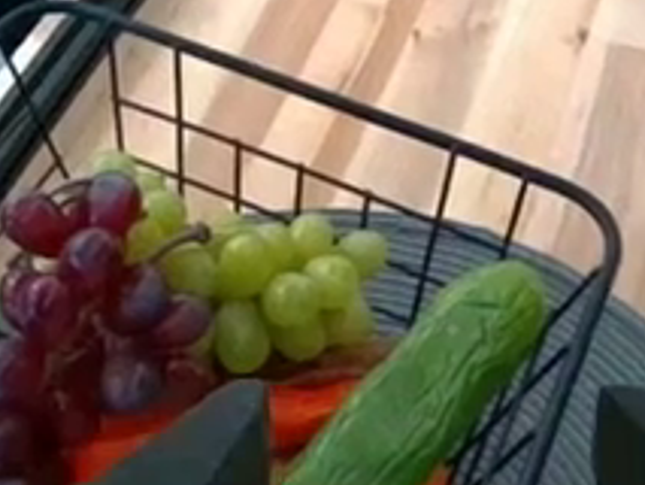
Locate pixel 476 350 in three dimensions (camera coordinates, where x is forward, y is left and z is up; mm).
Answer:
(289, -46, -32)

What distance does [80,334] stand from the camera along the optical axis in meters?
0.274

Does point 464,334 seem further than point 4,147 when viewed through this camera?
No

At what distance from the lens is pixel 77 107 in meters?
0.484

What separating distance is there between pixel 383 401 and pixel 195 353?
58 millimetres

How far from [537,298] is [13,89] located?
0.934 feet

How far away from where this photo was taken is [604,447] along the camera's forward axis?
103 millimetres

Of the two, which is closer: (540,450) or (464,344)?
(540,450)

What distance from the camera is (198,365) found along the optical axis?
0.293m

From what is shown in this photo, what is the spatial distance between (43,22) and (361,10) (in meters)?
0.165

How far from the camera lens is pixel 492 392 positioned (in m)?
0.292

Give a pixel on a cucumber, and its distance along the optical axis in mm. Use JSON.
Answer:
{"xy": [401, 434], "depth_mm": 281}

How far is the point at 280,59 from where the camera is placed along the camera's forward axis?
1.657 feet

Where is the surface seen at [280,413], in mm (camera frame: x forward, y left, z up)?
(312, 13, -55)

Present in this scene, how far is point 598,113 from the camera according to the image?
48.3cm

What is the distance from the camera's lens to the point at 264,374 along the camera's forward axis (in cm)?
31.8

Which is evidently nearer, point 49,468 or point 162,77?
point 49,468

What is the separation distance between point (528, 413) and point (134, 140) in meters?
0.223
